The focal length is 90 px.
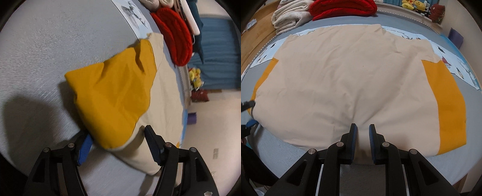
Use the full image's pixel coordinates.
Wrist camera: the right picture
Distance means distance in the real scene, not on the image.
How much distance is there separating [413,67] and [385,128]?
0.495ft

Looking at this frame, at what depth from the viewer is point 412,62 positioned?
0.593 feet

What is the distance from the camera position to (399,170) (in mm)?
48

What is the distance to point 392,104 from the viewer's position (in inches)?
5.67

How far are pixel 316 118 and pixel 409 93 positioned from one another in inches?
6.53

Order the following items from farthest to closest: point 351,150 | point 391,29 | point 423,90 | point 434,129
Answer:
1. point 391,29
2. point 423,90
3. point 434,129
4. point 351,150

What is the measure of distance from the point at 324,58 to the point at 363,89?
0.120 metres

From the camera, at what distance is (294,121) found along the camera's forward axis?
0.136m

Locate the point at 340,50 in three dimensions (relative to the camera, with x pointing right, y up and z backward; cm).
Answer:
(-5.0, 12.4, -19.3)

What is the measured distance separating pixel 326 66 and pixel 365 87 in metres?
0.095

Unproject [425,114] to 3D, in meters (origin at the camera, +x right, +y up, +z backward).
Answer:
(0.113, -0.022, -0.136)

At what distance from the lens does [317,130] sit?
0.134 metres

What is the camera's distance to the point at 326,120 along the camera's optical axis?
0.138 m

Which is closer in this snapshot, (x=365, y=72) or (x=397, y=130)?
(x=397, y=130)

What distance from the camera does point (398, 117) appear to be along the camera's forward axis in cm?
13.5

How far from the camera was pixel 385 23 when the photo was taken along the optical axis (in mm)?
408

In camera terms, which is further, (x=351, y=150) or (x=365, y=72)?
(x=365, y=72)
